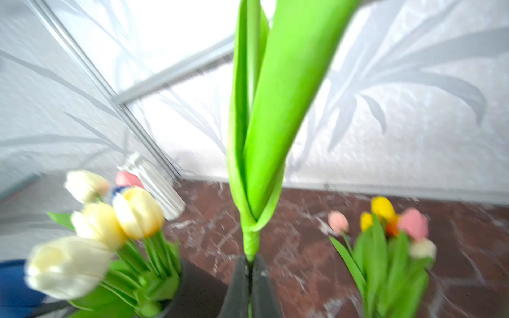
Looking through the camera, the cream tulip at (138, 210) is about 6 inches away.
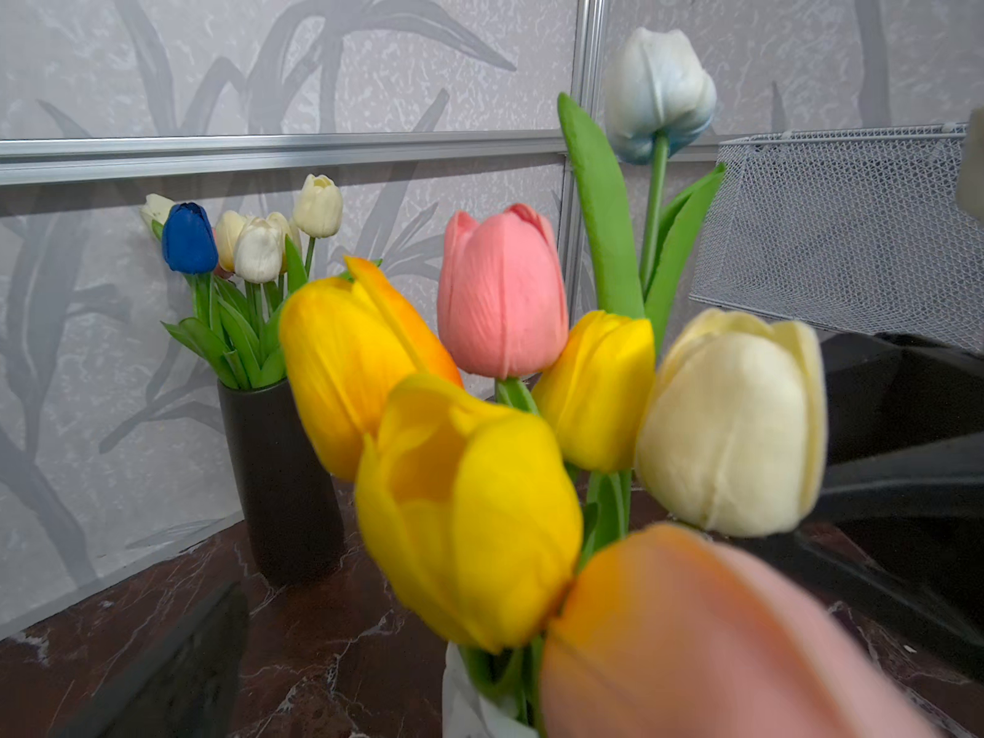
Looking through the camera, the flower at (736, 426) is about 4 inches away.
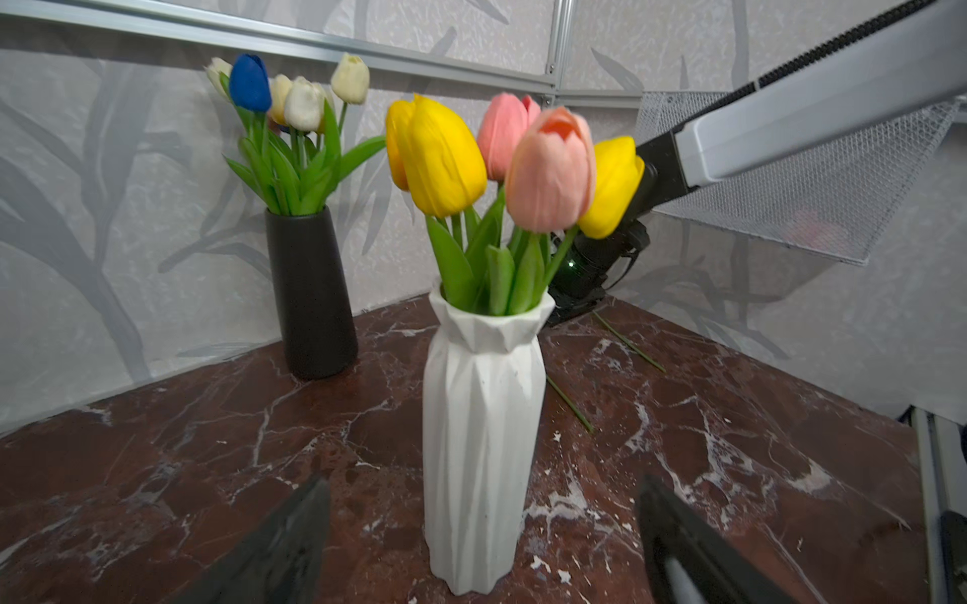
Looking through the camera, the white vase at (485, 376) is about 7 inches away.
